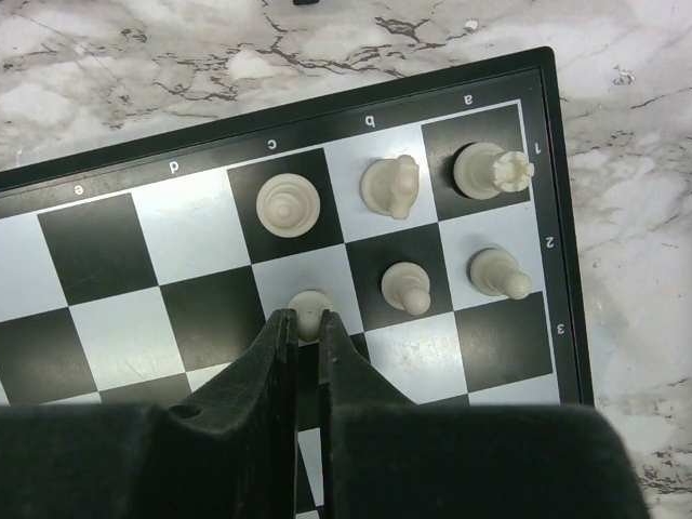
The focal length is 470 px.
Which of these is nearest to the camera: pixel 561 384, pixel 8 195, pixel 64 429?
pixel 64 429

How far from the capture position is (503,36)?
163mm

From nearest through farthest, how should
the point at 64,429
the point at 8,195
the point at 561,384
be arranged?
the point at 64,429 → the point at 8,195 → the point at 561,384

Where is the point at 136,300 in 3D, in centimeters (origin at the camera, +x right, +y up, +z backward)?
(-7.0, -1.4, -15.4)

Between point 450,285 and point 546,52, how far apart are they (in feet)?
0.263

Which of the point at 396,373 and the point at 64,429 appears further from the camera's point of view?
the point at 396,373

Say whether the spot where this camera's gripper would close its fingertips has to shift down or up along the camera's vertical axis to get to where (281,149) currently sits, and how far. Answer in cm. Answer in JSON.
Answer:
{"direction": "up", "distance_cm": 5.4}

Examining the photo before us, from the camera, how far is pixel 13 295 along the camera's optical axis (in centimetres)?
15.1

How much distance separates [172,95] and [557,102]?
0.419 feet

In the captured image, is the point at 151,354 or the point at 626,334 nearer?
the point at 151,354

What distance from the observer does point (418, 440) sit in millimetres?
32

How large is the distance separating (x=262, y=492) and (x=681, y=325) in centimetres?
19.0

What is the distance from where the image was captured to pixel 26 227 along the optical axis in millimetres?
147

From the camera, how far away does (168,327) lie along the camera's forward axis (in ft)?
0.513

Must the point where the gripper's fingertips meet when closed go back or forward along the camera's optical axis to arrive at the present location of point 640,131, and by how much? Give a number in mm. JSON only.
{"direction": "forward", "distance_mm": 24}

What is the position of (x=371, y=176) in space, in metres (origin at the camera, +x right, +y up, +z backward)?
(0.008, 0.026, -0.148)

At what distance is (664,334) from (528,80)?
11.7 cm

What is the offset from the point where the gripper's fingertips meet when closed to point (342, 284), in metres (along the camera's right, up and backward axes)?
(0.010, 0.011, -0.009)

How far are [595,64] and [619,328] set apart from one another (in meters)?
0.099

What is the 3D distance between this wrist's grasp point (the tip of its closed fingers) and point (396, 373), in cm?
3.9

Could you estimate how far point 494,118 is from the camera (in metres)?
0.151

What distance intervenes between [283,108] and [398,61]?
0.045m

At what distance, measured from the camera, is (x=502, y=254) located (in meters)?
0.155

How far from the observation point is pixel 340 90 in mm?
162

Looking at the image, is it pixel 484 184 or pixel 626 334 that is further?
pixel 626 334

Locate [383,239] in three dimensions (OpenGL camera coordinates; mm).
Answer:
(12, 7, -156)

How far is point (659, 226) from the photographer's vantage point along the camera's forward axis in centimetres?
18.0
